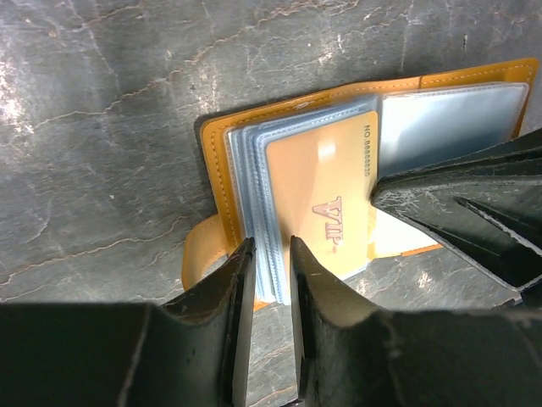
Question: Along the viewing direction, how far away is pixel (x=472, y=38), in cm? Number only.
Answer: 16.9

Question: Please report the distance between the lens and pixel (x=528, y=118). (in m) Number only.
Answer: 0.221

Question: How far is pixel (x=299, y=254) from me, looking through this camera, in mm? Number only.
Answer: 122

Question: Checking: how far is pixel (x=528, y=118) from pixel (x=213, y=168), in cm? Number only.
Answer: 21.9

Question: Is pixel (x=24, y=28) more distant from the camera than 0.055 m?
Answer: yes

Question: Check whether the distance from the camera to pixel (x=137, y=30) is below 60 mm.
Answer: no

